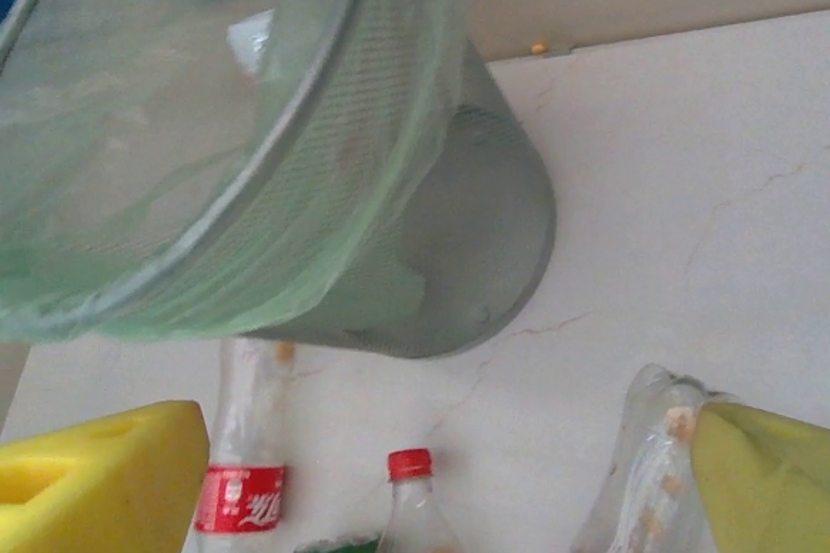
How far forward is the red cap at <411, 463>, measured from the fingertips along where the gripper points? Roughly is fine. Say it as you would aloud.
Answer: nineteen centimetres
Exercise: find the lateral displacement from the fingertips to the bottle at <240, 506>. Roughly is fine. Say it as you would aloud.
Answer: fifteen centimetres to the left
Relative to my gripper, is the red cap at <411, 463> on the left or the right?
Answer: left
